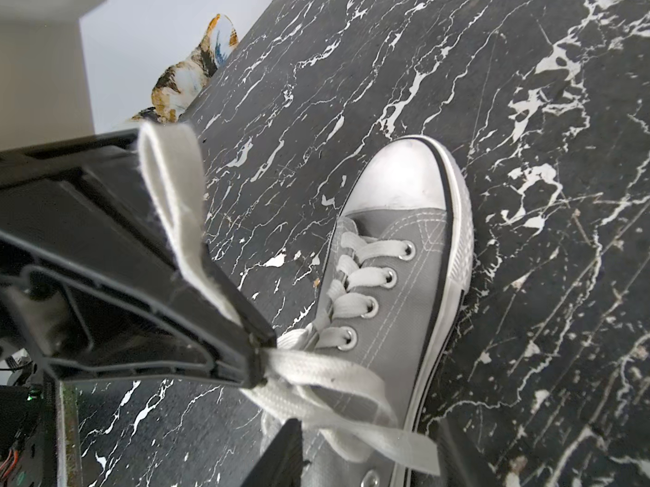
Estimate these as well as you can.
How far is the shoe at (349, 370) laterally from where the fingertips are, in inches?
0.5 inches to the left
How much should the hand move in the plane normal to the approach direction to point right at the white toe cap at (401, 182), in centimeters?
1.2 centimeters to the right, then 4.1 centimeters up
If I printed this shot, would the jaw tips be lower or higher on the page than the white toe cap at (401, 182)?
lower
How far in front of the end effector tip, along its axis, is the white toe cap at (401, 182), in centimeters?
approximately 12.8 centimeters
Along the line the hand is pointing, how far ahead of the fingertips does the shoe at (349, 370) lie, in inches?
approximately 0.5 inches
